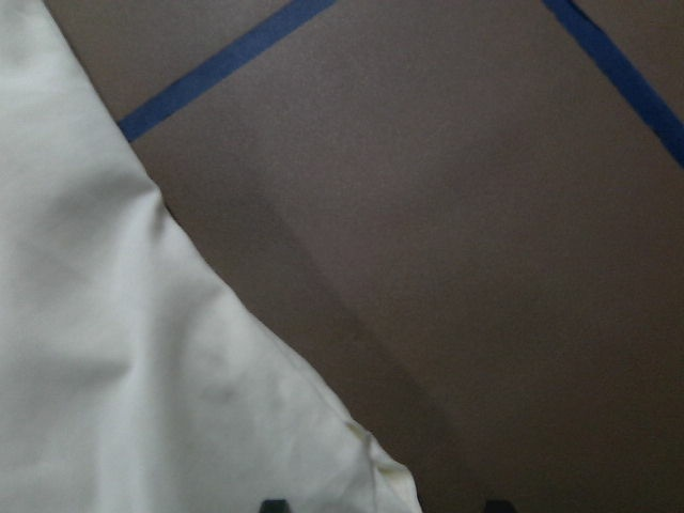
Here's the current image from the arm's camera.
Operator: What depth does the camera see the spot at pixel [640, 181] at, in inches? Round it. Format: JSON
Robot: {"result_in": 7}
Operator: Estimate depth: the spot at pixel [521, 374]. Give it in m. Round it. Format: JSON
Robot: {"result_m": 0.16}
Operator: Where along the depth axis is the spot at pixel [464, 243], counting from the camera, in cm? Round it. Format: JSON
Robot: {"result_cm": 17}
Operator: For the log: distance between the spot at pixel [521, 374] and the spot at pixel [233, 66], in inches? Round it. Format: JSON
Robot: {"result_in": 6}
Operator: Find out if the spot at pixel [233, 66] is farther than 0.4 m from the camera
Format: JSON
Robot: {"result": false}
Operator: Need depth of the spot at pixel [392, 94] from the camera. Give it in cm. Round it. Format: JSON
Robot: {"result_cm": 18}
